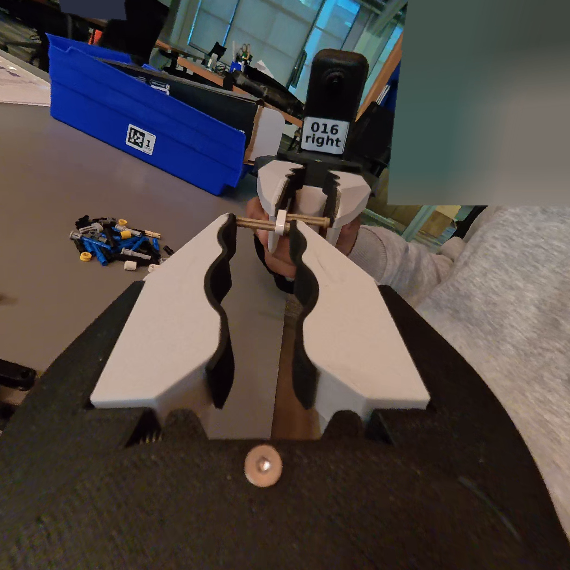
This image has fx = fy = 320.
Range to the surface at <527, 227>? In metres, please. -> It's roughly 0.241 m from the lens.
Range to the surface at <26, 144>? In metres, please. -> It's roughly 0.324 m from the lens.
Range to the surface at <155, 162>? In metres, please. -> It's roughly 0.434 m from the lens.
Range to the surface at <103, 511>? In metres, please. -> It's roughly 0.048 m from the lens.
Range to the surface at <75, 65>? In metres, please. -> It's roughly 0.364 m from the lens.
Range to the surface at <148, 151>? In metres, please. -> It's roughly 0.424 m from the lens.
